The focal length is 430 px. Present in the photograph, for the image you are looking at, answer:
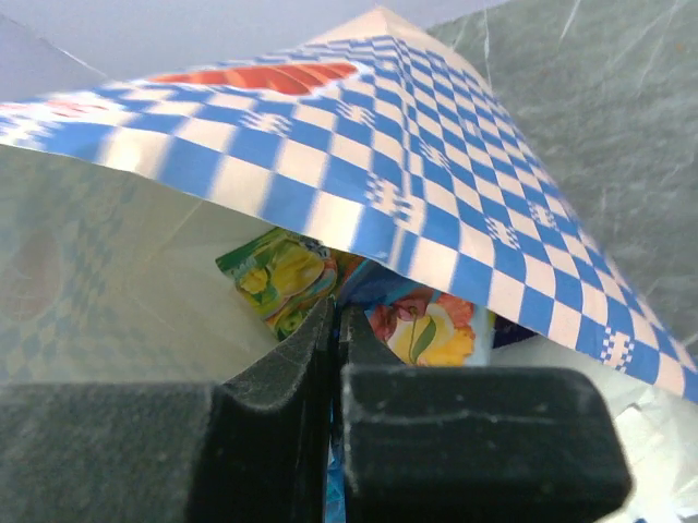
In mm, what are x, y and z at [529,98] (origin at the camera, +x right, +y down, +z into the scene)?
(146, -136, 362)

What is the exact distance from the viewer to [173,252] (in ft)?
1.193

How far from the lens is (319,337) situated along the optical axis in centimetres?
10.6

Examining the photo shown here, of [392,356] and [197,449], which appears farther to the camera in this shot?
[392,356]

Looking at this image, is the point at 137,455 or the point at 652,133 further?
the point at 652,133

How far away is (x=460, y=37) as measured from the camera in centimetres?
42.6

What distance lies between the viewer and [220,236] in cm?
38.4

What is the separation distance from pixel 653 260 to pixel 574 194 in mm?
71

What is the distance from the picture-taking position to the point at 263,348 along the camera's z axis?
0.384m

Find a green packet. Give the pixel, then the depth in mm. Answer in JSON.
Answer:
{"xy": [276, 279], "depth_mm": 375}

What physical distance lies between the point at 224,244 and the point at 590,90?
331 millimetres

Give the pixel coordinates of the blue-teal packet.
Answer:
[426, 327]

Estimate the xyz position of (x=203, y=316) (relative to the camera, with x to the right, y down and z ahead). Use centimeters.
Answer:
(-13.0, 4.9, 36.2)

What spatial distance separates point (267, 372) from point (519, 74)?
38.0cm

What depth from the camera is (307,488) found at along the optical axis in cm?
6.6

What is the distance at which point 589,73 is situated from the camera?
13.39 inches

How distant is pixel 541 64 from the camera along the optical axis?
366mm

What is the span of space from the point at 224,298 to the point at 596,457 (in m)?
0.376

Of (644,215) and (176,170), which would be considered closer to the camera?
(176,170)
